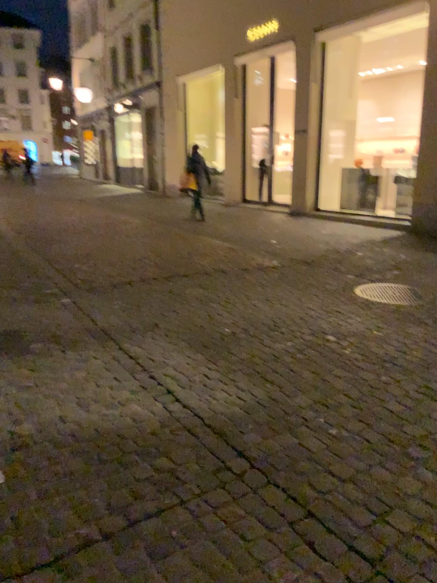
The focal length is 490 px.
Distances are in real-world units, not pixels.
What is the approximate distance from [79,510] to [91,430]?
56 centimetres

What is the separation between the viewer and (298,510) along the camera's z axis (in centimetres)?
180

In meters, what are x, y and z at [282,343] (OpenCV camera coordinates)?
(0.45, 0.41, 3.36)

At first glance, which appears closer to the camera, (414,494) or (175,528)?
(175,528)

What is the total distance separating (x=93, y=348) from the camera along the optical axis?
10.9 ft

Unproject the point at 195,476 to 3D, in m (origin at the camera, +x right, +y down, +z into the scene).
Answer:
(-0.09, 0.78, 1.99)

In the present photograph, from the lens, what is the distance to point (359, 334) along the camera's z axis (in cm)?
351

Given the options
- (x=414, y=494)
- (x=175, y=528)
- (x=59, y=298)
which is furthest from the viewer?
(x=59, y=298)

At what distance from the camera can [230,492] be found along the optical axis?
190cm

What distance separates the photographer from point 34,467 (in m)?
2.03

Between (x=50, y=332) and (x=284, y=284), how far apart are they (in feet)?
7.66

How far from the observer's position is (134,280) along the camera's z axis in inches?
195

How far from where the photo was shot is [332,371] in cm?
293

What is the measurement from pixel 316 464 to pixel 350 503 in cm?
25

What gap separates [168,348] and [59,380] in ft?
2.51

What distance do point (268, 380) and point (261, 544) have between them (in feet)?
4.08

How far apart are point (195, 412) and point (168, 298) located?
79.0 inches

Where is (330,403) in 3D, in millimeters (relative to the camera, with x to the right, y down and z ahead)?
(593, 622, 2559)

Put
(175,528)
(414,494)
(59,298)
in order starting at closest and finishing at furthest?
1. (175,528)
2. (414,494)
3. (59,298)

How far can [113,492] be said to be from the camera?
1879 mm

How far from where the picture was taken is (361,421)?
2.38 metres

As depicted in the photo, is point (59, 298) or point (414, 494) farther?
point (59, 298)
